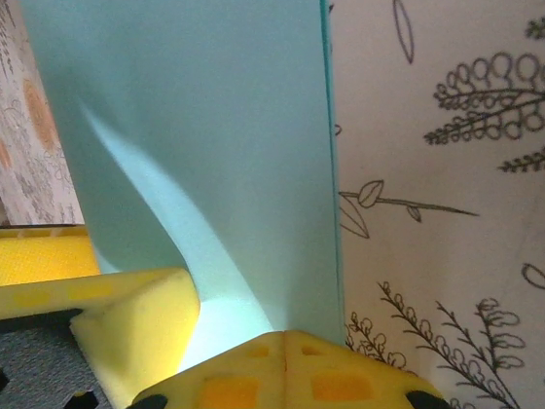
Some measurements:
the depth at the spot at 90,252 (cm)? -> about 14.1 cm
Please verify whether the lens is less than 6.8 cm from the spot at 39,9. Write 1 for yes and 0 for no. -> 0
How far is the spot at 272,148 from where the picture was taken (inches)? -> about 2.9 in
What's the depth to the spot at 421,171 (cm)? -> about 5.4 cm
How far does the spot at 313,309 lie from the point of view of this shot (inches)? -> about 3.2 in
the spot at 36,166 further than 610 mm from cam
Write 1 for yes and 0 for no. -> 0
